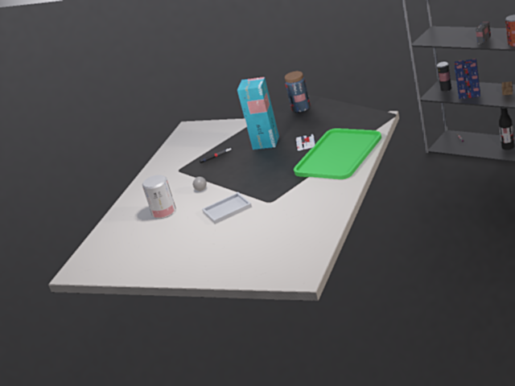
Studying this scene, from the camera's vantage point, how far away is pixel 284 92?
5.63 metres

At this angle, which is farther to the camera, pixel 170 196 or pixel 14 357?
pixel 14 357

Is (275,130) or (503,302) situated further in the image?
(503,302)

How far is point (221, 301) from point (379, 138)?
4.430ft

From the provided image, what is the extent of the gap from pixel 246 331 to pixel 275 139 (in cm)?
103.0

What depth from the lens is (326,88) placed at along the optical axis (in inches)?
218.27

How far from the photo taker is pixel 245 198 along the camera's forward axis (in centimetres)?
273.1

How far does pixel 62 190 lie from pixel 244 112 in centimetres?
246.1

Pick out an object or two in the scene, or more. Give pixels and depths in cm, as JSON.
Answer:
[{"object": "box", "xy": [258, 112], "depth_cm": 293.7}, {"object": "ball", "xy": [199, 183], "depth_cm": 283.0}]

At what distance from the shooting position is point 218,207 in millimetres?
2744

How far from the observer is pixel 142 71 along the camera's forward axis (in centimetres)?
645.2

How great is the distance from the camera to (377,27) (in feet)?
20.25

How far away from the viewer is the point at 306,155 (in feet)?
9.40

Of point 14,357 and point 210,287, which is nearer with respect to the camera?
point 210,287

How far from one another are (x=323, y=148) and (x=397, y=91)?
2493mm

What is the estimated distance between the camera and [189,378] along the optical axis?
3.57m

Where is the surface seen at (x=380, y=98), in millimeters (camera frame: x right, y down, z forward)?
(681, -525, 5262)

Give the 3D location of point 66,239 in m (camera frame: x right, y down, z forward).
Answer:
(-0.947, 0.229, 4.700)
